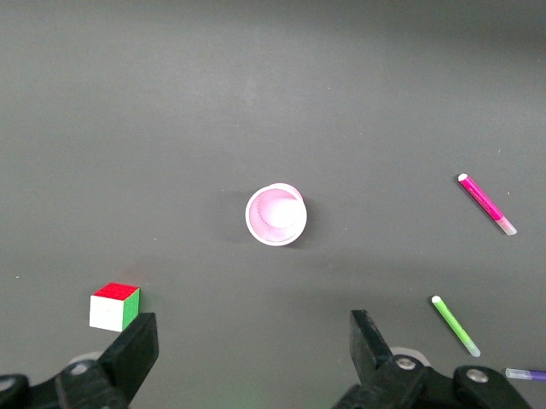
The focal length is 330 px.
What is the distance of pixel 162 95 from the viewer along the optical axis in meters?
0.57

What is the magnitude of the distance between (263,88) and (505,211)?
45.6 cm

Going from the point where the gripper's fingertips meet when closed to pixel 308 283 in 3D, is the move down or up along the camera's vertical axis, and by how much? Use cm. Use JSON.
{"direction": "down", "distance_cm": 7.3}

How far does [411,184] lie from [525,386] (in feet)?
1.37

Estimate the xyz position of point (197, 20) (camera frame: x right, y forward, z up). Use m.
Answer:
(-0.130, 0.547, 0.313)

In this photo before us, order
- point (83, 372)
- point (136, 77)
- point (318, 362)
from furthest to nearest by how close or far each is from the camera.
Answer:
point (318, 362), point (136, 77), point (83, 372)

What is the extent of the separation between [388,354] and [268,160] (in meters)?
0.47

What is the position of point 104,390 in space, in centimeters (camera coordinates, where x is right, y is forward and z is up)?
(-4.6, 8.8, -4.9)

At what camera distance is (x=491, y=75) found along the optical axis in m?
0.52

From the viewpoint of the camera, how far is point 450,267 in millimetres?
569

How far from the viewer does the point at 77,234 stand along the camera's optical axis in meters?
0.62

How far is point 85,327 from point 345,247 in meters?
0.53

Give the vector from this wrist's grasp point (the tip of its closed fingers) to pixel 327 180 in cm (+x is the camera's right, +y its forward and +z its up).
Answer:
(9.8, 40.2, 11.0)

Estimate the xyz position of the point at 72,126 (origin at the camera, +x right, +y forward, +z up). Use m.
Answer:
(-0.366, 0.591, 0.148)

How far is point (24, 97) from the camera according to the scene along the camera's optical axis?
0.59 m

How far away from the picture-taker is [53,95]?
1.924ft

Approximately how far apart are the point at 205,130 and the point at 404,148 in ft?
1.11

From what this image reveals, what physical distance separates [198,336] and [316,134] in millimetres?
434

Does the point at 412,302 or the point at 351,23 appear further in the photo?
the point at 412,302

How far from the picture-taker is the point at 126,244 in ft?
2.02

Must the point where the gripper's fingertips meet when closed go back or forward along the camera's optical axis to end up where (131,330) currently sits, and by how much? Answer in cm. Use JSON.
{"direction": "back", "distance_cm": 3.3}

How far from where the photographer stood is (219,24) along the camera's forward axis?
1.788 ft

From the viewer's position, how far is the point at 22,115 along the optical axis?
59.7cm

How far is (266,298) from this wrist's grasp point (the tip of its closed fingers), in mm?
454

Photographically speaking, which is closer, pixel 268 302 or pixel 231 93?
pixel 231 93

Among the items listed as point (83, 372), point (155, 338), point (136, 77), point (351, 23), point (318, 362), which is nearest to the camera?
point (83, 372)

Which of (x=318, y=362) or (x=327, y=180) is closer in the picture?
(x=327, y=180)
